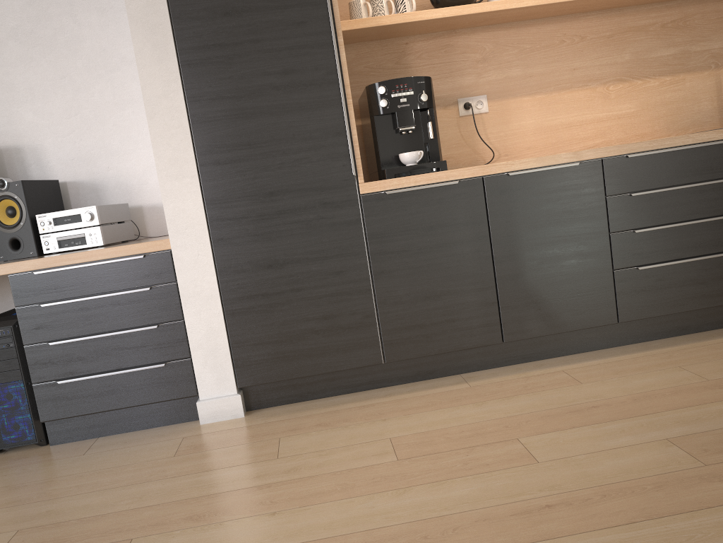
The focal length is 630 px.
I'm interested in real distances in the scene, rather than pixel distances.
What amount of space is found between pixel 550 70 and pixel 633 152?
0.75 meters

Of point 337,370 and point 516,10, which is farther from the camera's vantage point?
point 516,10

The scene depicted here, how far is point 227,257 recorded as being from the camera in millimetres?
2450

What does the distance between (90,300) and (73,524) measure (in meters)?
0.90

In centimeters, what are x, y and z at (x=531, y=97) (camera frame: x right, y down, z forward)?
(84, -85, 309)

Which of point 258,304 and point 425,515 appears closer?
point 425,515

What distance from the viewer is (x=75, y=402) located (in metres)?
2.46

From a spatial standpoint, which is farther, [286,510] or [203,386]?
[203,386]

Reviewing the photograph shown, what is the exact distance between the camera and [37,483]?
7.04 feet

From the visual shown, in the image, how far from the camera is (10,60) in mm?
2851

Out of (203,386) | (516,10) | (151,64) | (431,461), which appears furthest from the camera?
(516,10)

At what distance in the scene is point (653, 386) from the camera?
2186 millimetres

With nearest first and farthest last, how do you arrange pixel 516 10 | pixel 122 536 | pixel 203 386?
pixel 122 536
pixel 203 386
pixel 516 10

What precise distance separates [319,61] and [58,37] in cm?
133

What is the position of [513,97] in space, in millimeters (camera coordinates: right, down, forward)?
(747, -851, 3075)

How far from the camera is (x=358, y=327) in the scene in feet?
8.30

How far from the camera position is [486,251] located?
2.54 m

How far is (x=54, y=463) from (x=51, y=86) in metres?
1.68

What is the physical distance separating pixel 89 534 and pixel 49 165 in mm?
1845

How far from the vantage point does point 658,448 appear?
1.73 meters

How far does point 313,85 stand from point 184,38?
20.0 inches

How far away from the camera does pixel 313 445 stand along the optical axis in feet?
6.96

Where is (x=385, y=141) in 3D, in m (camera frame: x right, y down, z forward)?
(0.10, -0.54, 2.60)
